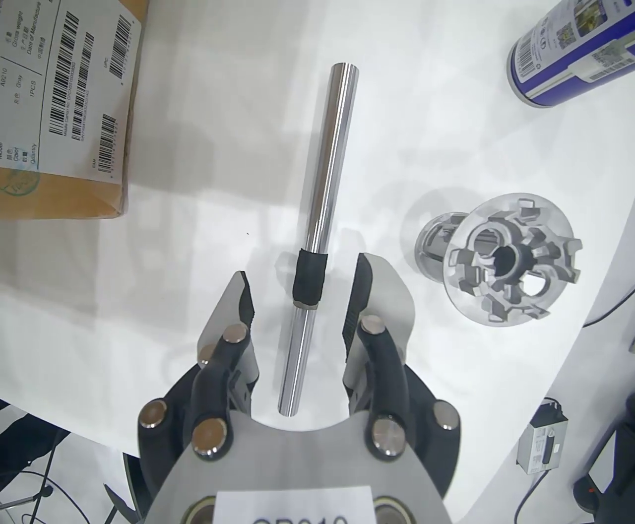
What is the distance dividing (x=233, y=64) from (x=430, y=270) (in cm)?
17.7

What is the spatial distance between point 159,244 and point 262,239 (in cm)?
7.5

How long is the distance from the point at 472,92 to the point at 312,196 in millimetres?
117

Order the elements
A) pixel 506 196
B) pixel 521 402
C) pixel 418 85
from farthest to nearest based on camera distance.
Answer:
pixel 521 402, pixel 418 85, pixel 506 196

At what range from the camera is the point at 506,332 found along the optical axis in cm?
16.5

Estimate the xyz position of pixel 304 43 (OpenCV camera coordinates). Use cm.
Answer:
(-0.3, -13.5, 13.6)

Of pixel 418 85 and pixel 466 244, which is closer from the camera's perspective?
pixel 466 244

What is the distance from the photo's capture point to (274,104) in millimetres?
145

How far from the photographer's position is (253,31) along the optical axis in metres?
0.136

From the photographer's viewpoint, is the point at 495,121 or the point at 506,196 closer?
the point at 506,196

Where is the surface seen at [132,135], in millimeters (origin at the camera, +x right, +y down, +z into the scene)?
(-120, -89, 155)

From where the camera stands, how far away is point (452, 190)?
5.81 inches

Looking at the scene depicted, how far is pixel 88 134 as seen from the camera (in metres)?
0.129

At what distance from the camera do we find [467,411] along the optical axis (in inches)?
7.11

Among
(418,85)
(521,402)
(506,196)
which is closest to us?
(506,196)

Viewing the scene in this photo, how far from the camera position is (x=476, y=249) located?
102 millimetres

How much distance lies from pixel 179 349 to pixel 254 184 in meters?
0.138

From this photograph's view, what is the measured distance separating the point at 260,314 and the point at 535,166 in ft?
0.683

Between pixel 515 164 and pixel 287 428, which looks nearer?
pixel 515 164

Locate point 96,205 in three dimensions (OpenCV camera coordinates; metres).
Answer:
(-0.134, -0.038, 0.145)

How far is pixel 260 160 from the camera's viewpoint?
15.3 cm

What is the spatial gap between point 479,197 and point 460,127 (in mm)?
45

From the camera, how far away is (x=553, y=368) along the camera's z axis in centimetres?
16.7
